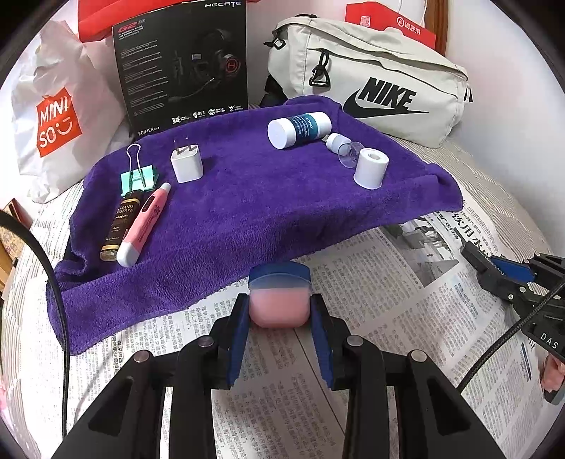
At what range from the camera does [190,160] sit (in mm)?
181

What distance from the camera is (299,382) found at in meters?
0.098

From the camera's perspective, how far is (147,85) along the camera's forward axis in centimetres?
22.3

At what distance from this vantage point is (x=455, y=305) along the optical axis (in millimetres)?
119

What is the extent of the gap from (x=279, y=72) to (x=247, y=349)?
409 millimetres

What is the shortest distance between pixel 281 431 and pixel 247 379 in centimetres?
3.5

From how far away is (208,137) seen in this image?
23.6cm

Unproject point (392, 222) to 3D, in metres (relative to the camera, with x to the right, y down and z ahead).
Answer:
(0.097, -0.019, 0.167)

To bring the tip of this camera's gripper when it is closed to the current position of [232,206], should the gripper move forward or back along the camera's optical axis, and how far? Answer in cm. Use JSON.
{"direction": "forward", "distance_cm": 4.3}

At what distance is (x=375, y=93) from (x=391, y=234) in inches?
9.42

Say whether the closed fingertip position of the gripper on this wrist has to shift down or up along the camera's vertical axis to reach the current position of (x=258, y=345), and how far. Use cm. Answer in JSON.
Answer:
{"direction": "down", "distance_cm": 2.2}

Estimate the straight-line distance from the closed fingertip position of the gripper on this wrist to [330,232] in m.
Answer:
0.054

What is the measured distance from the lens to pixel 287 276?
0.117m

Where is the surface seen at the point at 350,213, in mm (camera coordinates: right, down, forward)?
(44, -20, 130)

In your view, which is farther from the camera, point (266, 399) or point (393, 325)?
point (393, 325)

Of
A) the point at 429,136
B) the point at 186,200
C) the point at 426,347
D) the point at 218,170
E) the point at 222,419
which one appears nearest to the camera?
the point at 222,419

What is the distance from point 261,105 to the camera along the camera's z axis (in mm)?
363

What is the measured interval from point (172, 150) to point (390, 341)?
28.6 centimetres

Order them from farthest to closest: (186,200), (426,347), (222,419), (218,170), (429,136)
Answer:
(429,136), (218,170), (186,200), (426,347), (222,419)

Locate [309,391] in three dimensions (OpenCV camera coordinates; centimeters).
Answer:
(1.6, 7.7, 9.5)

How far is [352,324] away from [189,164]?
0.626 ft

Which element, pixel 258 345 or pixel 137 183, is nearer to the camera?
pixel 258 345

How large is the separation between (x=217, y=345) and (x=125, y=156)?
25.2cm

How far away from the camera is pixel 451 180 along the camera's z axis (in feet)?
0.531

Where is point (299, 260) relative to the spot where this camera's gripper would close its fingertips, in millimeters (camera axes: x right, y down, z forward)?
(14, -25, 17)

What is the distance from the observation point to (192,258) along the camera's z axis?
0.105m
